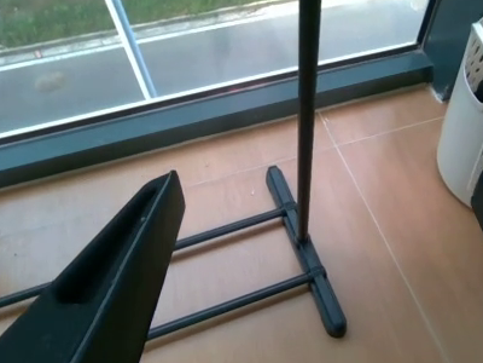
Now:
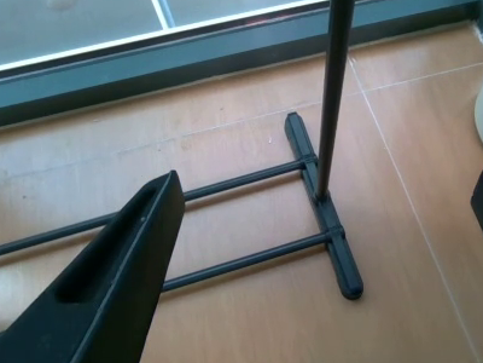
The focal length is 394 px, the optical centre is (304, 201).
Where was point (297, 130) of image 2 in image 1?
[278, 181]
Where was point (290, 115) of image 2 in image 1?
[270, 168]
